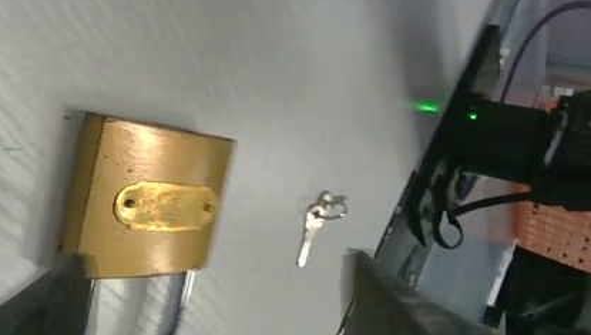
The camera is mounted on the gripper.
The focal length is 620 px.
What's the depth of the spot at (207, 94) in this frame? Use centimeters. 23.2 cm
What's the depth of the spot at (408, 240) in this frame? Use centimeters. 50.1 cm
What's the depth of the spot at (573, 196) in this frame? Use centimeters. 47.3 cm
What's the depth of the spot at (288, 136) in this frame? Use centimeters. 29.5 cm
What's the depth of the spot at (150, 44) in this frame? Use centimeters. 19.9 cm
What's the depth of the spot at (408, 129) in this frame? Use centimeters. 44.3 cm
